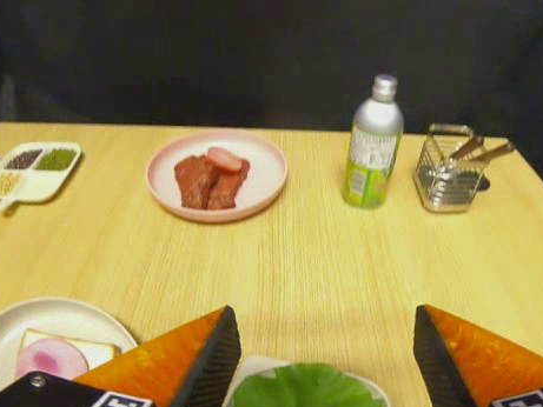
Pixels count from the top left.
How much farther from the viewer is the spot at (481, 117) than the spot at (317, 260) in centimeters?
24.5 centimetres

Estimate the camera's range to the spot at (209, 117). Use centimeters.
75.8 centimetres

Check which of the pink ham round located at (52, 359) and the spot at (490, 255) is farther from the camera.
the spot at (490, 255)

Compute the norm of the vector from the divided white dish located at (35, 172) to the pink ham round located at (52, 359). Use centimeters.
38.0 centimetres

